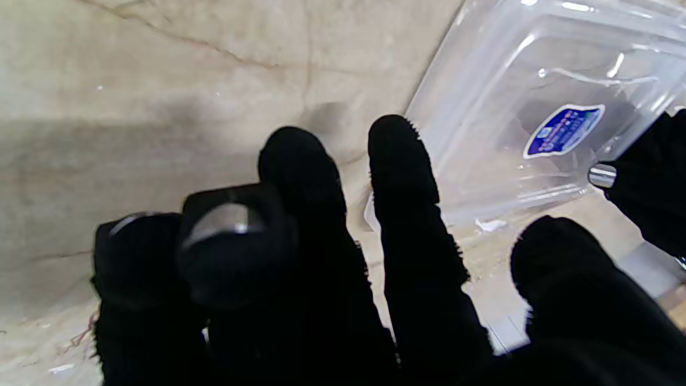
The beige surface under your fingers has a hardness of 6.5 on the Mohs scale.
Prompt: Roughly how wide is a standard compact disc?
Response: A standard compact disc is 12 centimetres across.

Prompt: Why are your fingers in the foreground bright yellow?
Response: They aren't yellow; the fingers in the foreground are black.

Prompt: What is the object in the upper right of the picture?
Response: It is a clear plastic container with a sticker on it.

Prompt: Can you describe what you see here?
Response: Black gripper fingers reach over a beige, marble-like surface, with a clear plastic item bearing a blue label at the upper right and another dark, silver-tipped shape at the right edge.

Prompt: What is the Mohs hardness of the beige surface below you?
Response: Its Mohs hardness is 6.5.

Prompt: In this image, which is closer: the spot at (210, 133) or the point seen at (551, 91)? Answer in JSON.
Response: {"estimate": "spot at (210, 133)"}

